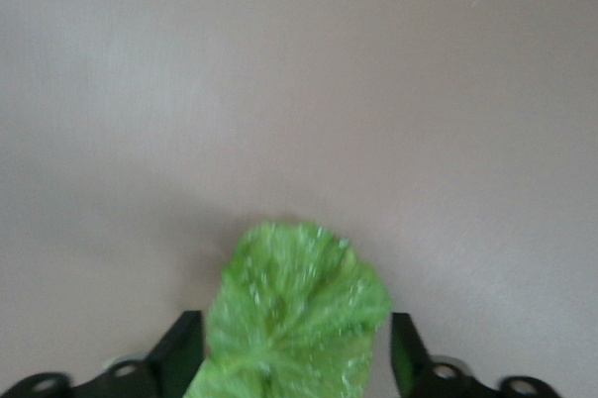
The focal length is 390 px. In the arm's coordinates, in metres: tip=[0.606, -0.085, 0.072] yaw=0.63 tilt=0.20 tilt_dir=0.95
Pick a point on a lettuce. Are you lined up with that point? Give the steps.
Lettuce: at (300, 308)
Where the gripper would land: (281, 294)
Offset right in the picture ≈ 0.012 m
Offset up in the picture ≈ -0.010 m
Picture right, in the arm's axes = (cos(yaw), sin(yaw)) = (cos(0.63), sin(0.63)) = (0.808, 0.589)
Picture up, in the arm's axes = (-sin(yaw), cos(yaw)) = (-0.589, 0.808)
Move = offset right * picture right + offset up * picture up = 0.012 * (0.808, 0.589) + (-0.010) * (-0.589, 0.808) = (0.016, -0.001) m
Goal = tip + move = (0.606, -0.085) + (0.016, -0.001) = (0.622, -0.086) m
Length of the move = sqrt(0.016^2 + (-0.001)^2) = 0.016 m
Lined up (within 0.02 m)? 0.016 < 0.02, so yes
